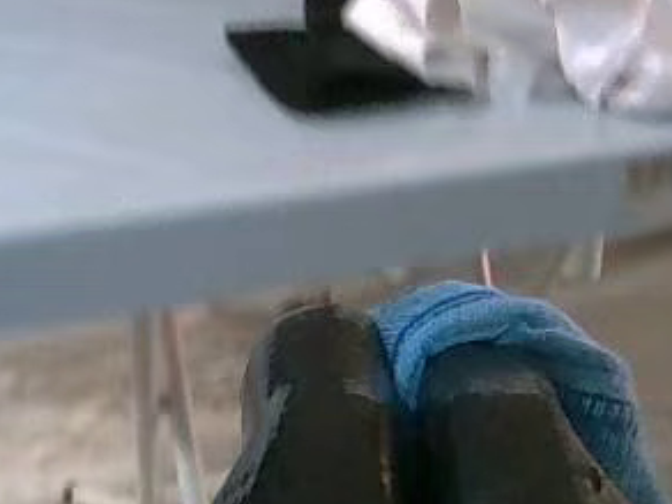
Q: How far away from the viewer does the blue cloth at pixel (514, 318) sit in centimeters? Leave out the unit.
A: 8.5
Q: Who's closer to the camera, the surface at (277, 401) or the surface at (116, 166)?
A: surface at (277, 401)
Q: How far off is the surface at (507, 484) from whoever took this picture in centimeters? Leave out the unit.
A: 6.5
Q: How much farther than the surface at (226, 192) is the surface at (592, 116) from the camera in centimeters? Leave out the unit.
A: 6.4
